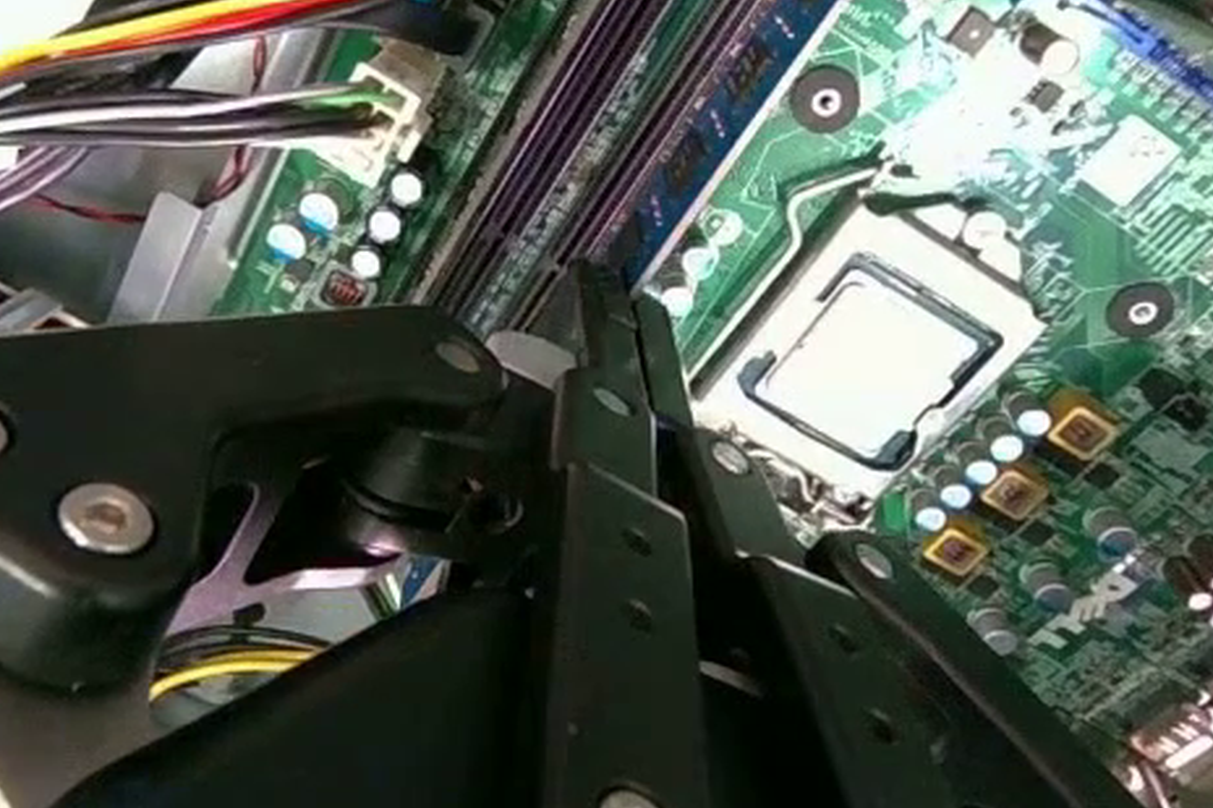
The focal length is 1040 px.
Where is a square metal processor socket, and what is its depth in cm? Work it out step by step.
Pixel: (887, 330)
Opposite edges: (775, 454), (960, 248)
Size in pixels = sqrt((960 - 775)**2 + (454 - 248)**2) = 277 px
Real size ~ 5.5 cm
Depth = focal length * real size / size in pixels = 1040 * 5.5 / 277 = 20.6 cm
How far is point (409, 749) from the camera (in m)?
0.072
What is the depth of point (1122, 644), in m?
0.239
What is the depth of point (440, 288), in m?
0.203
